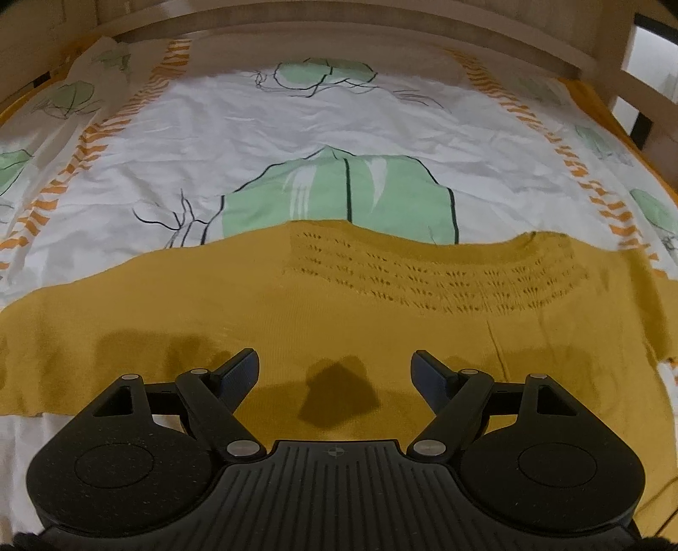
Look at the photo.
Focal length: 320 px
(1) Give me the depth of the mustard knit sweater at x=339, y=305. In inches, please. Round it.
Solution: Approximately 8in
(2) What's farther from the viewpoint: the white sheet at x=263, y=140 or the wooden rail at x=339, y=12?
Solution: The wooden rail
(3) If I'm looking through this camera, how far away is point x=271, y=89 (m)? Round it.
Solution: Approximately 0.50m
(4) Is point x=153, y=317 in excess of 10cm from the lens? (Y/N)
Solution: Y
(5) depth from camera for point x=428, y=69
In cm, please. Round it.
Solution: Approximately 61cm
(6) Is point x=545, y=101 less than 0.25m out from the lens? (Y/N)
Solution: N
